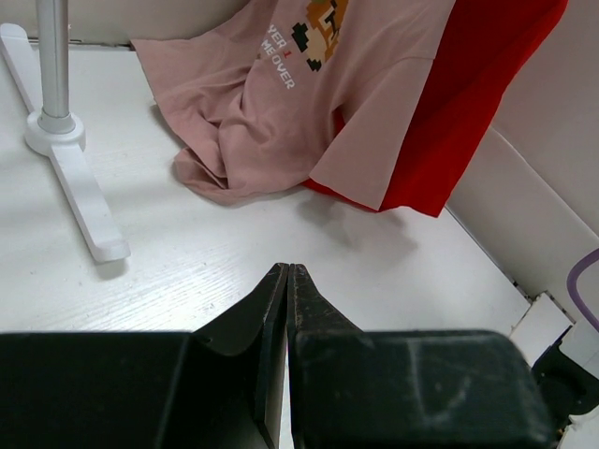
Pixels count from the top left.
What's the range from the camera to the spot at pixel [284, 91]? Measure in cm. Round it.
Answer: 56 cm or so.
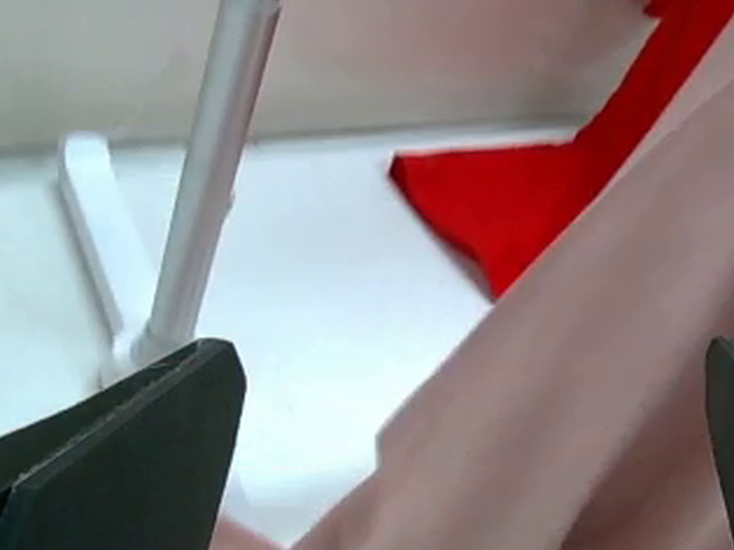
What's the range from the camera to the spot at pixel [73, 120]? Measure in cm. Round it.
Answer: 65 cm or so.
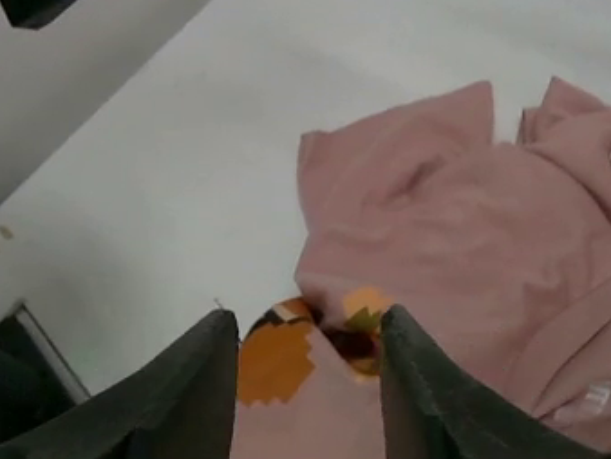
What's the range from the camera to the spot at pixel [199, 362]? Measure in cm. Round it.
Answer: 11 cm or so.
